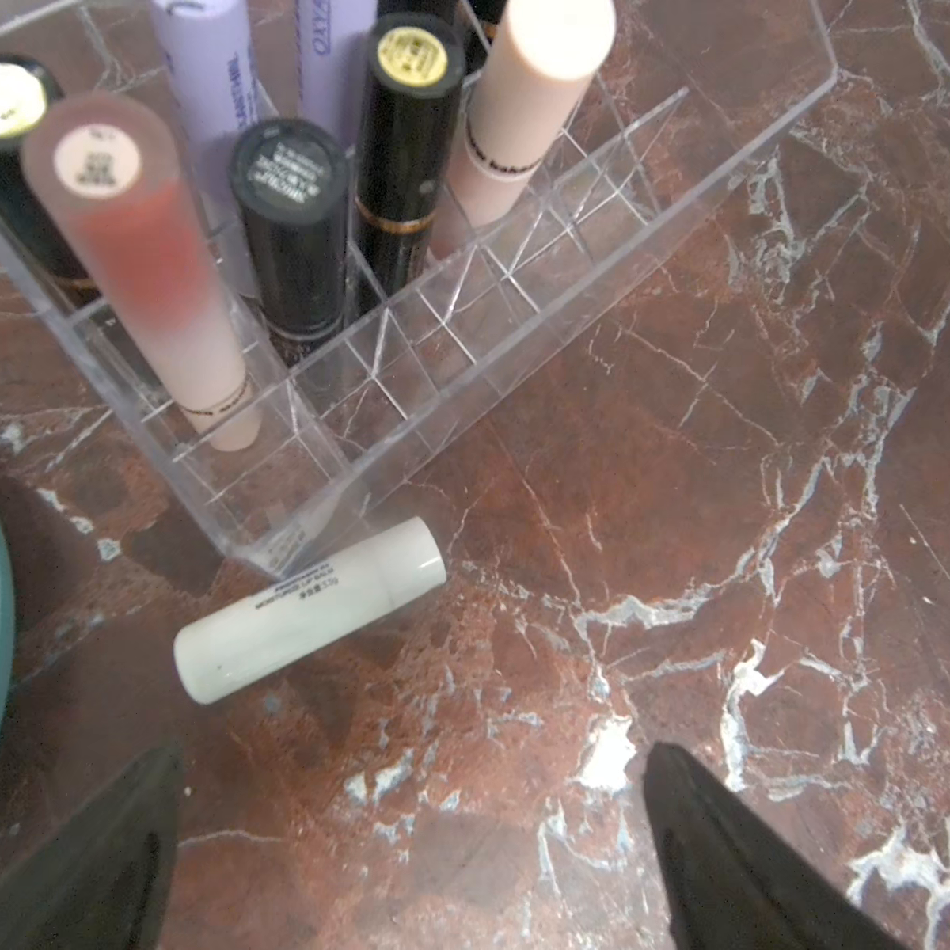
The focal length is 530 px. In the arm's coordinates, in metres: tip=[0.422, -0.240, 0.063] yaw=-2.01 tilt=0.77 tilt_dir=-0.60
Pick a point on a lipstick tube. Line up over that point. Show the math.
Lipstick tube: at (552, 47)
Where the gripper would land: (380, 728)
Offset right in the picture ~ 0.017 m
Offset up in the picture ~ 0.108 m
Picture right, in the arm's axes = (cos(yaw), sin(yaw)) = (cos(-2.01), sin(-2.01)) = (-0.425, -0.905)
Picture up, in the arm's axes = (-sin(yaw), cos(yaw)) = (0.905, -0.425)
Move = offset right * picture right + offset up * picture up = 0.017 * (-0.425, -0.905) + 0.108 * (0.905, -0.425) = (0.091, -0.061) m
Target = tip + move = (0.422, -0.240) + (0.091, -0.061) = (0.513, -0.301) m
Length of the move = sqrt(0.091**2 + (-0.061)**2) = 0.110 m
Already lined up (within 0.02 m)? 0.110 >= 0.02, so no
